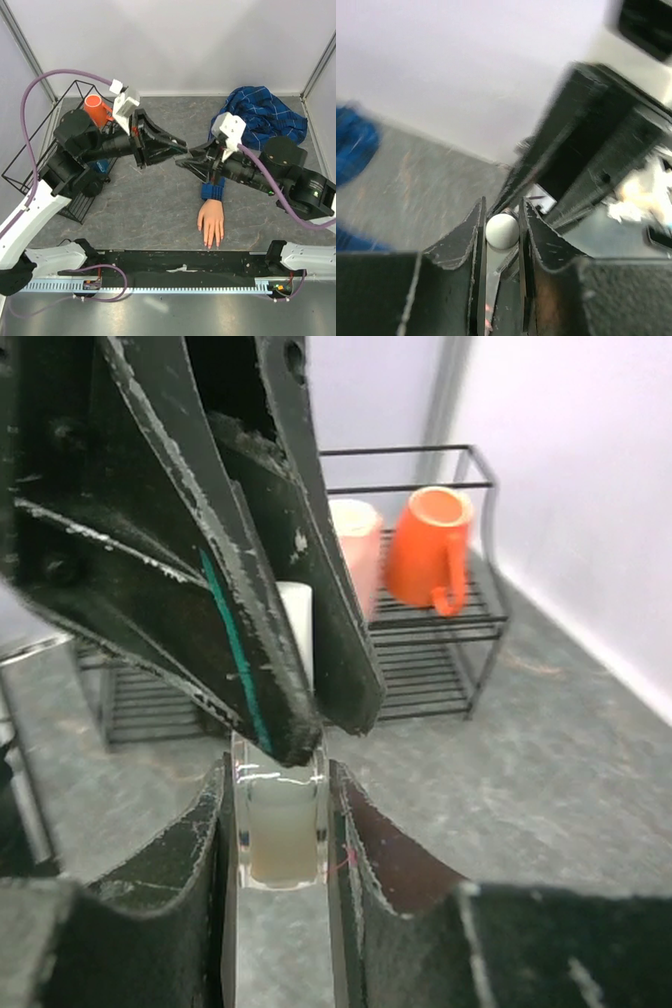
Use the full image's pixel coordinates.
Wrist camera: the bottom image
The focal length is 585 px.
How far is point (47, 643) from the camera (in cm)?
77.1
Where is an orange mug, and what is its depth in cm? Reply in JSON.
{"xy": [432, 545], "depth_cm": 56.1}
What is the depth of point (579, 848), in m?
0.60
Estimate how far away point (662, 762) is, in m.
0.68
